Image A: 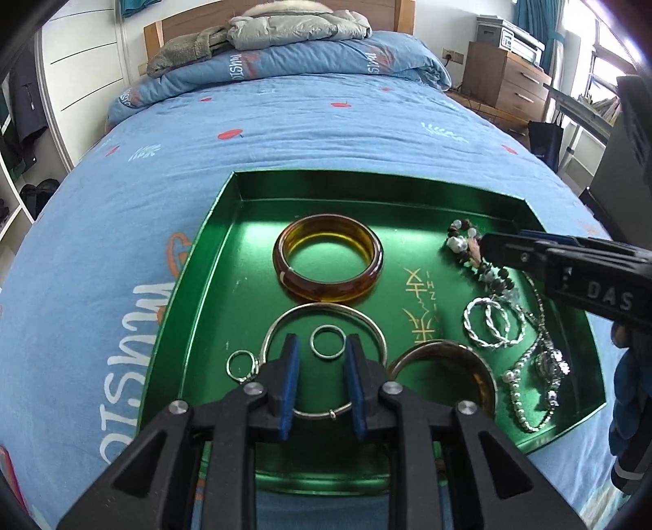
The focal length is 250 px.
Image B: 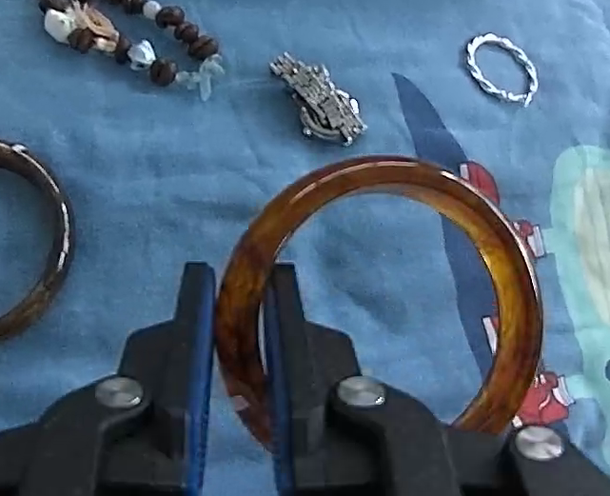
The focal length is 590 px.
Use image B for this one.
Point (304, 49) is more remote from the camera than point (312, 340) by 5.1 inches.
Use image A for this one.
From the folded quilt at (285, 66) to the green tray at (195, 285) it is 38.7 inches.
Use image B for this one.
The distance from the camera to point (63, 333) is 7.0 inches.
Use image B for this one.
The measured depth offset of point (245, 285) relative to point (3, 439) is 1.8 inches.
